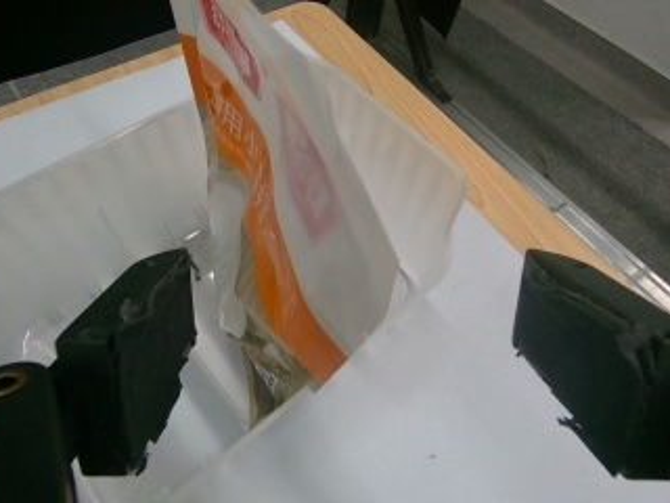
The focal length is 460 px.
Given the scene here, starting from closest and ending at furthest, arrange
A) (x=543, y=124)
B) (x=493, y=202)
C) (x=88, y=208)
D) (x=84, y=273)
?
(x=88, y=208), (x=84, y=273), (x=493, y=202), (x=543, y=124)

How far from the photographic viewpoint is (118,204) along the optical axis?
237 mm

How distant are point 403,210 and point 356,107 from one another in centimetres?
6.3

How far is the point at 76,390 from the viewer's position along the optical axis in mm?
64

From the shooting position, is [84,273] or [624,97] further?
[624,97]

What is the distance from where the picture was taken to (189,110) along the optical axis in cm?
23.0

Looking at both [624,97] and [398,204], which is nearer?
[398,204]

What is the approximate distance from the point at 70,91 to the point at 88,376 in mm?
390

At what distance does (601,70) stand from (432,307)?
156.4cm

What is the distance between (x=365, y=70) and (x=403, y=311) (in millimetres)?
254

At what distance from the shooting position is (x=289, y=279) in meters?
0.14

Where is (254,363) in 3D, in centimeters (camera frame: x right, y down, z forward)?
(-4.0, 5.6, 22.5)

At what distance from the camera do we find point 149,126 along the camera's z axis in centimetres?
22.1

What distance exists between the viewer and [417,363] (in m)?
0.26

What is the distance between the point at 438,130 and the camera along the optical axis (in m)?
0.39

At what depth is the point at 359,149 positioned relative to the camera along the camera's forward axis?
0.874ft

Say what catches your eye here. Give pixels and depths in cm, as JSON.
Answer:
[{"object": "tub", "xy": [7, 283], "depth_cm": 21.9}, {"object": "pouch", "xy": [292, 210], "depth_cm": 12.7}]

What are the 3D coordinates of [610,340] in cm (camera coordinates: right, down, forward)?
(4.2, 1.3, 7.0)
